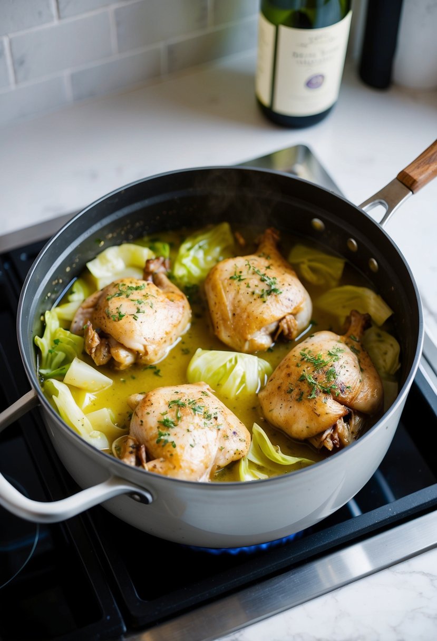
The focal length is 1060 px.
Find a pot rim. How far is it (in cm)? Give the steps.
Position in the image: (214, 485)
Edges: (16, 325), (419, 357)
Span in the image = sqrt((419 - 16)**2 + (357 - 325)**2) = 404 px
Real span ~ 27.0 cm
Depth = focal length * real span / span in the image = 1060 * 27.0 / 404 = 70.8 cm
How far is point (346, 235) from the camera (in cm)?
88.2
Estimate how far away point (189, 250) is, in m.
0.919
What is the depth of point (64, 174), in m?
0.993
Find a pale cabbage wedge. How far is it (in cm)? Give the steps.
Position in the image: (384, 360)
Edges: (376, 327), (393, 402)
Span in the image = sqrt((393 - 376)**2 + (402 - 327)**2) = 77 px
Real span ~ 6.1 cm
Depth = focal length * real span / span in the image = 1060 * 6.1 / 77 = 84.0 cm
